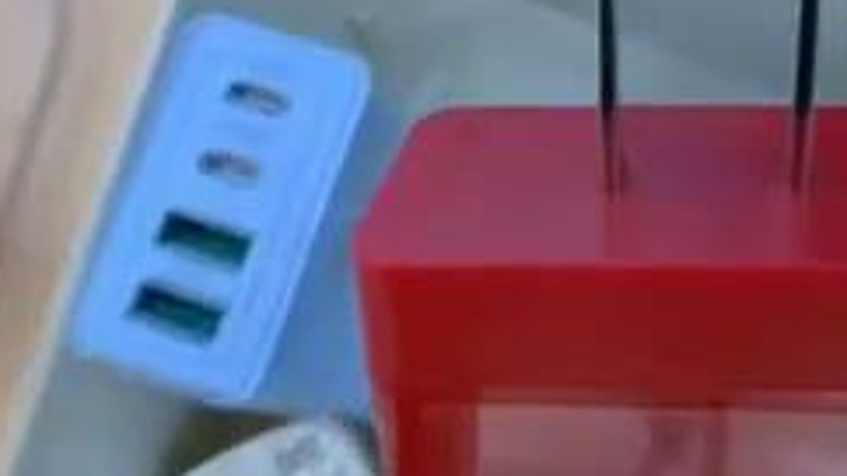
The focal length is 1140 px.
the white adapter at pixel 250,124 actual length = 0.05 meters
